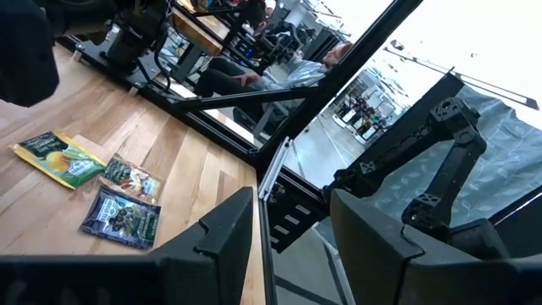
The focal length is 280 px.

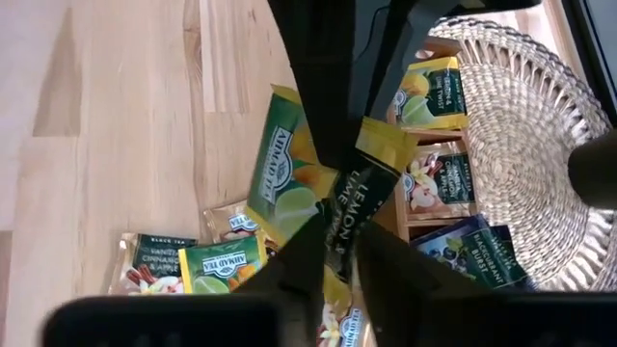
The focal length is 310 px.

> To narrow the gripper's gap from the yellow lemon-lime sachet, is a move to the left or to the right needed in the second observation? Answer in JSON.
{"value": "right"}
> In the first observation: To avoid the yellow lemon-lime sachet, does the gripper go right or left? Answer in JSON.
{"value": "right"}
